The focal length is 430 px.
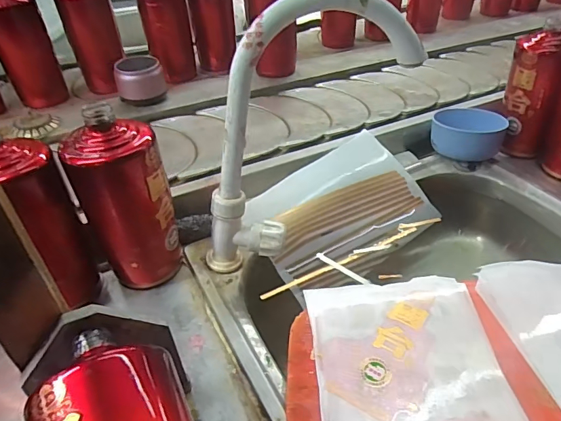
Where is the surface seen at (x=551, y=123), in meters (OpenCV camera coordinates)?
(0.383, -0.122, 0.580)

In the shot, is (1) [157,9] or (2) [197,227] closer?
(2) [197,227]

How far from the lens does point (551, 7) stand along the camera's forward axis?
1.101m

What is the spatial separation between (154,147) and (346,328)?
0.827ft

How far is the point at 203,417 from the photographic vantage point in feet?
1.204

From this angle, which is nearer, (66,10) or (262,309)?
(262,309)

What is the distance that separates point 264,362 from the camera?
40.3cm

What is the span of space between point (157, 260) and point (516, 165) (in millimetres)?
522

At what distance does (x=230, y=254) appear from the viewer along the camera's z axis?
19.23 inches

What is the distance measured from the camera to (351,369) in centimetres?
38.0

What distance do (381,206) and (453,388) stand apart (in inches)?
11.53

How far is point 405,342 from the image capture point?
0.396m

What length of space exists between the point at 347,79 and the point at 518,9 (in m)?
0.612

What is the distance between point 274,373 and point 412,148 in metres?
0.431

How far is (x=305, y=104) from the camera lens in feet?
2.413

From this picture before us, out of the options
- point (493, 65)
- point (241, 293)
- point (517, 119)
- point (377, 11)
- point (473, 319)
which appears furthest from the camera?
point (493, 65)

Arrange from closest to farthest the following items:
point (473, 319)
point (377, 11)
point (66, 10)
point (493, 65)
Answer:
1. point (377, 11)
2. point (473, 319)
3. point (66, 10)
4. point (493, 65)

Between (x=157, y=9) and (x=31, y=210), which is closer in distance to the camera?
(x=31, y=210)

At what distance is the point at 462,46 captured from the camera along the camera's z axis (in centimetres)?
90.5

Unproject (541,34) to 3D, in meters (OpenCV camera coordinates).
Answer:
(0.355, -0.239, 0.558)

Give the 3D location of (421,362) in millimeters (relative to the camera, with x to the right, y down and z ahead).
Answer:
(127, 136, 378)

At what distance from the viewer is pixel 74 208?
439 mm

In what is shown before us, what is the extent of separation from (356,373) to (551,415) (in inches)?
6.25
